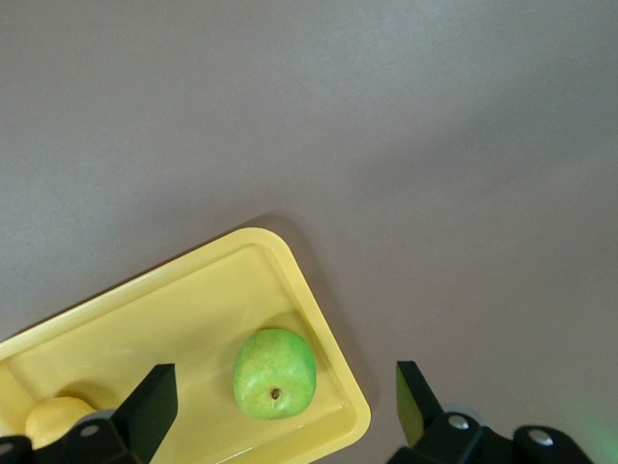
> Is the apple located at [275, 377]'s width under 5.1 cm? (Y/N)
N
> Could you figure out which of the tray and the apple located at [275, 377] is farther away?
The tray
